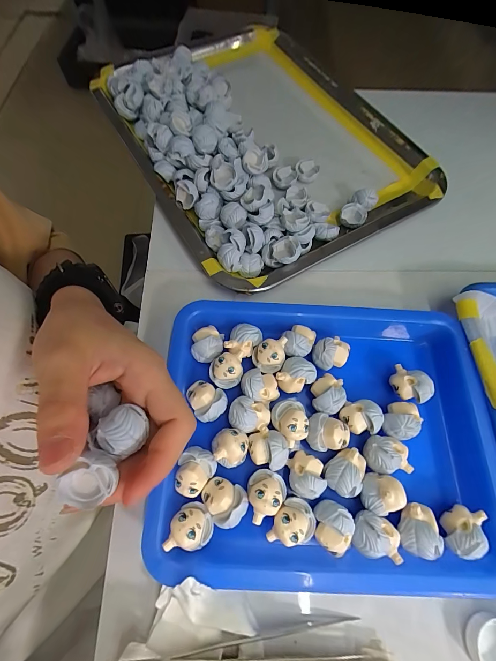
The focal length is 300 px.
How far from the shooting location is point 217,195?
0.866 feet

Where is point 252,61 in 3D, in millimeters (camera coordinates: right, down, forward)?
(5, -343, 382)

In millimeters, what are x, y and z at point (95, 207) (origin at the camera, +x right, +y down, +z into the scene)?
(-835, -671, 1634)

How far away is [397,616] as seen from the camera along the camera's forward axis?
0.593ft

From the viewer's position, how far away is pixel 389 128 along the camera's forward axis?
0.33 metres

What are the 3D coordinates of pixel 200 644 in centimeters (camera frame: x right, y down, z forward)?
(-2.5, 16.9, 16.1)

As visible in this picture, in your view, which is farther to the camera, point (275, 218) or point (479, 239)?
point (479, 239)

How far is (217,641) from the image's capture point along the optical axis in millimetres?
164

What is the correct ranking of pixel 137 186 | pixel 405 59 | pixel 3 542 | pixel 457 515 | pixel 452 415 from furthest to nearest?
pixel 137 186 → pixel 405 59 → pixel 452 415 → pixel 457 515 → pixel 3 542

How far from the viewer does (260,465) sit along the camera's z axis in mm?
195

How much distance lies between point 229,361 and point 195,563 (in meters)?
0.12

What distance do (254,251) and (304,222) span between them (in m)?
0.05

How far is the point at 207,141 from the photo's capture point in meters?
0.27

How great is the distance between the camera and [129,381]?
0.498 ft

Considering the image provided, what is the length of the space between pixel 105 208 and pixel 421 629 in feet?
6.17

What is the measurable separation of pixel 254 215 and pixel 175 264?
8.1 cm

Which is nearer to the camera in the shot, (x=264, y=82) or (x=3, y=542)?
(x=3, y=542)

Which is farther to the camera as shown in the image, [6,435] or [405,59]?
[405,59]

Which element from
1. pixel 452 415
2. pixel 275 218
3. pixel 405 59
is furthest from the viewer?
pixel 405 59

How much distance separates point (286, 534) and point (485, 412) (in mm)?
155

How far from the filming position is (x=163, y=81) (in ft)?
1.01

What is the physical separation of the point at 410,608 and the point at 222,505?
0.13 metres

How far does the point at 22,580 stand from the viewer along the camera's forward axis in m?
0.17
